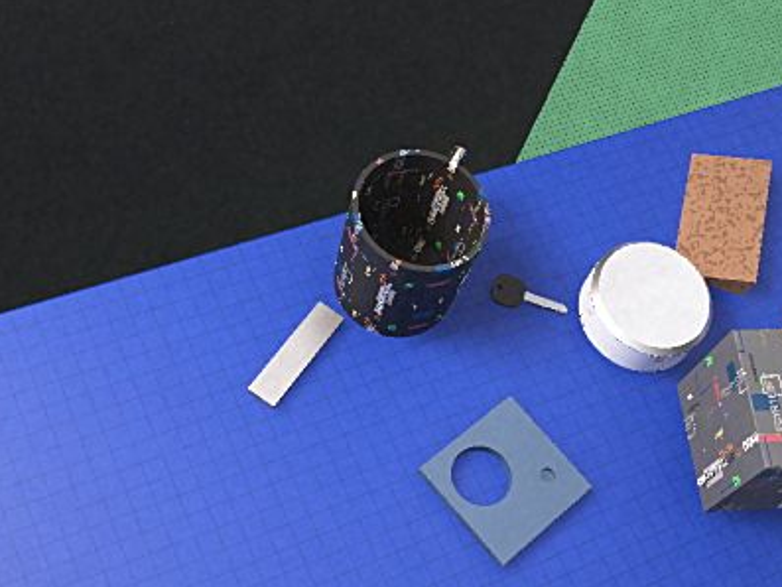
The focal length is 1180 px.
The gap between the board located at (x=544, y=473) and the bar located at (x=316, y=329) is 93 millimetres.
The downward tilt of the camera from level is 61 degrees.
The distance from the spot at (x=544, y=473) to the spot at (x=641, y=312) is 124 millimetres.
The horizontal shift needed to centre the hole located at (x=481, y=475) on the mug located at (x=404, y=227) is 143 millimetres.
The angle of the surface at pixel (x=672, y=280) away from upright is 90 degrees.
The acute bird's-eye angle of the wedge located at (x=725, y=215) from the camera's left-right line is 75 degrees.
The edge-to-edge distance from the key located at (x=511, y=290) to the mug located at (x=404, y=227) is 26 millimetres.
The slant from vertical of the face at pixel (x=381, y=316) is 1 degree.
